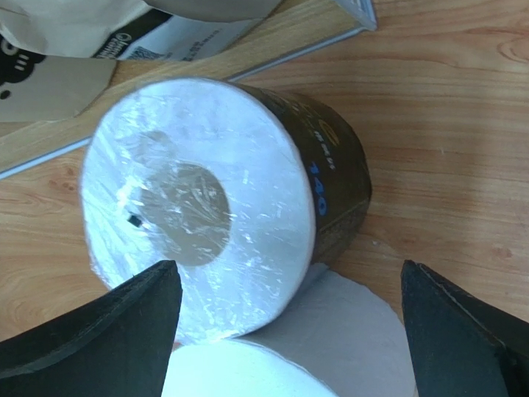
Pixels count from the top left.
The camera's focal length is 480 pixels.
The plain white roll at 193,166 sits on which side of the fingers, left or right? Return JSON.
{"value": "left"}
From the fingertips, how far forward (along the gripper axis) is the plain white roll at 193,166? Measure in inches. Return JSON.
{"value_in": 1.6}
